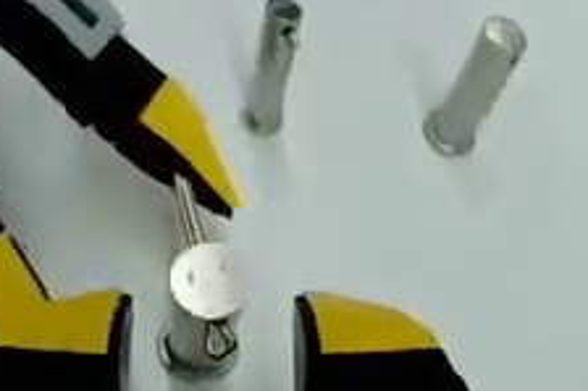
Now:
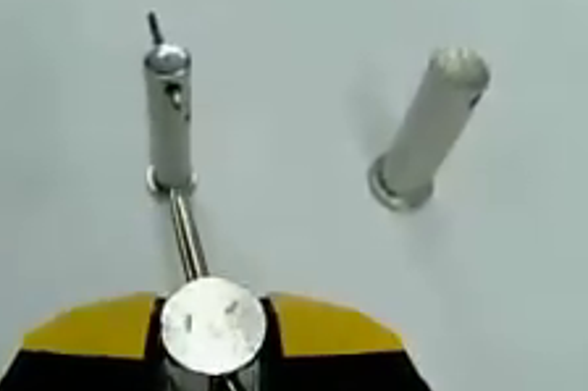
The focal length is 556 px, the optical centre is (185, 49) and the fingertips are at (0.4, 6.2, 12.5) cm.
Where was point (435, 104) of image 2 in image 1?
[481, 69]
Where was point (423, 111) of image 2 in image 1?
[472, 74]
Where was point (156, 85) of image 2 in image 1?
[274, 28]
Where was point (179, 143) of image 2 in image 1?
[279, 83]
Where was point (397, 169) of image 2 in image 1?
[448, 122]
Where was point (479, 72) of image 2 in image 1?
[520, 43]
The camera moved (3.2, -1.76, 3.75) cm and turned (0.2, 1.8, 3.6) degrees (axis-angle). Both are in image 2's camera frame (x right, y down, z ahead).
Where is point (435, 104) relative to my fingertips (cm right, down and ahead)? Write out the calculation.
Match in image 1: (481, 69)
Lens distortion: too large to triangulate
Estimated depth ≈ 15.5 cm
Right of the camera ≈ 7.5 cm
Down from the camera ≈ 1.7 cm
Offset = (right, down, depth) − fingertips = (7.5, 1.7, 15.5) − (0.4, 6.2, 12.5) = (7.1, -4.5, 3.0) cm
Between the fingers? no
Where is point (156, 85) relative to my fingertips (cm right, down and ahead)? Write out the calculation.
Match in image 1: (274, 28)
Lens distortion: small
Corrected for the turn = (274, 28) rotated by (-0.2, -1.8, -3.6) degrees = (255, 25)
Parallax in x = 255 − 156 = 99 px
Pixels from centre = 255 − 185 = 70 px
Depth = (focal length × move right − pixels from centre × move ahead) / parallax = (556 × 3.2 − 70 × 3.75) / 99 = (1779.2 − 262.5) / 99 = 1516.7 / 99 = 15.3 cm
Right of the camera = (x − centre x) × depth / focal length = (156 − 185) × 15.3 / 556 = -0.8 cm
Down from the camera = (y − centre y) × depth / focal length = (85 − 49) × 15.3 / 556 = 1.0 cm
Offset = (right, down, depth) − fingertips = (-0.8, 1.0, 15.3) − (0.4, 6.2, 12.5) = (-1.2, -5.2, 2.8) cm
Between the fingers? no
